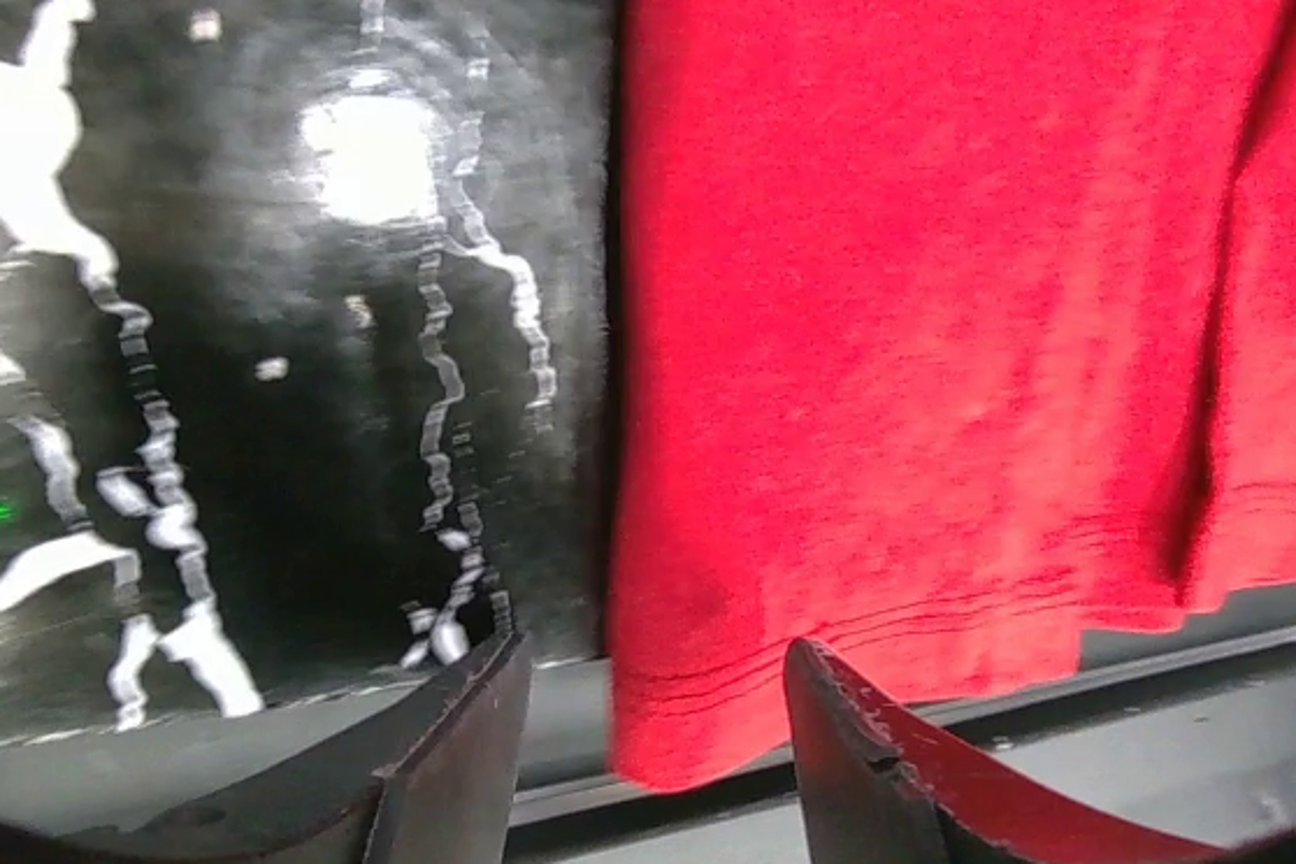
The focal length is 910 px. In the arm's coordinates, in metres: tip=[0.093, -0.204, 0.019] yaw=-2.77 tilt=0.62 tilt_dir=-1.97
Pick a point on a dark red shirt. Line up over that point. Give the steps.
Dark red shirt: at (960, 333)
Spot straight below the gripper: (640, 657)
Offset right in the image ≈ 0.065 m
Offset up in the image ≈ 0.048 m
Image right, in the arm's axes = (cos(yaw), sin(yaw)) = (cos(-2.77), sin(-2.77)) = (-0.932, -0.363)
Image up, in the arm's axes = (-sin(yaw), cos(yaw)) = (0.363, -0.932)
Move = offset right * image right + offset up * image up = 0.065 * (-0.932, -0.363) + 0.048 * (0.363, -0.932) = (-0.043, -0.068) m
Goal = tip + move = (0.093, -0.204) + (-0.043, -0.068) = (0.050, -0.272) m
Length of the move = sqrt((-0.043)^2 + (-0.068)^2) = 0.080 m
Already lined up (within 0.02 m)? 0.080 >= 0.02, so no
